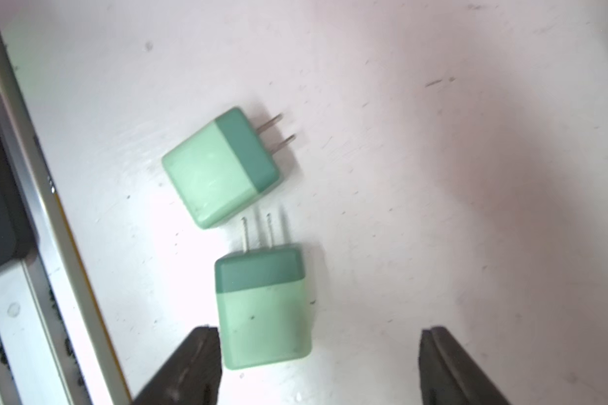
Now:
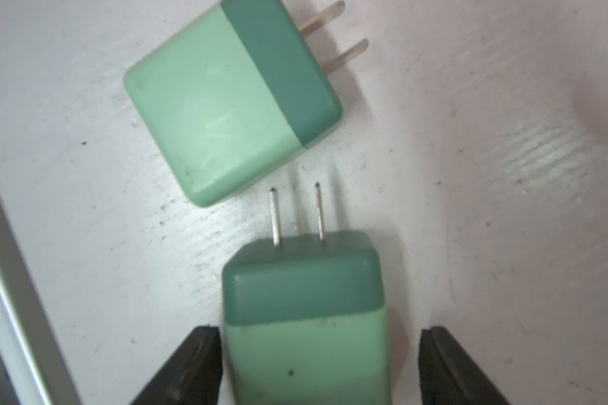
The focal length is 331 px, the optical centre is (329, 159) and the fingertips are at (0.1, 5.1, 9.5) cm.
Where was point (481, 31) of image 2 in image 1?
[364, 124]
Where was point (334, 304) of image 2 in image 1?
[276, 277]
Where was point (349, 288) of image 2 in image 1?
[285, 269]
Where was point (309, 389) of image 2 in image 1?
[262, 326]
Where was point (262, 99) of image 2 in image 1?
[236, 169]
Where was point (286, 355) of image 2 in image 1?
[250, 307]
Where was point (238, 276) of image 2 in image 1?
[223, 265]
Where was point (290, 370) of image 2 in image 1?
[252, 316]
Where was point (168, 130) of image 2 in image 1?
[186, 187]
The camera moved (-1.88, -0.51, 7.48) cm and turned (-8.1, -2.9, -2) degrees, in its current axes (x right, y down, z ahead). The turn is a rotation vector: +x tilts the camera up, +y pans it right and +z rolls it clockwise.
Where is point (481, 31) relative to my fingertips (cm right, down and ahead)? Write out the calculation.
Same point in image 1: (364, 124)
Lens distortion: small
Without the rotation = (364, 124) rotated by (8.1, 2.9, 2) degrees = (384, 77)
Shift in x = 384 - 481 = -97 px
Pixels from centre = 384 - 329 = 55 px
Depth = (focal length · move right - pixels from centre · move ahead) / shift = (331 · (-1.88) - 55 · 7.48) / (-97) = (-622.28 - 411.4) / (-97) = -1033.68 / (-97) = 10.7 cm
Right of the camera ≈ 4.9 cm
Down from the camera ≈ -3.8 cm
From the fingertips = (right, down, depth) - fingertips = (4.9, -3.8, 10.7) - (0.1, 5.1, 9.5) = (4.8, -8.9, 1.2) cm
Between the fingers? no
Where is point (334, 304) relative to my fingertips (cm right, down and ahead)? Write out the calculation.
Same point in image 1: (276, 277)
Lens distortion: small
Without the rotation = (276, 277) rotated by (8.1, 2.9, 2) degrees = (292, 224)
Shift in y = 224 - 304 = -80 px
Pixels from centre = 224 - 159 = 65 px
Depth = (focal length · move down - pixels from centre · move ahead) / shift = (331 · (-0.51) - 65 · 7.48) / (-80) = (-168.81 - 486.2) / (-80) = -655.01 / (-80) = 8.2 cm
Right of the camera ≈ 0.1 cm
Down from the camera ≈ 3.3 cm
From the fingertips = (right, down, depth) - fingertips = (0.1, 3.3, 8.2) - (0.1, 5.1, 9.5) = (0.0, -1.8, -1.3) cm
Between the fingers? no
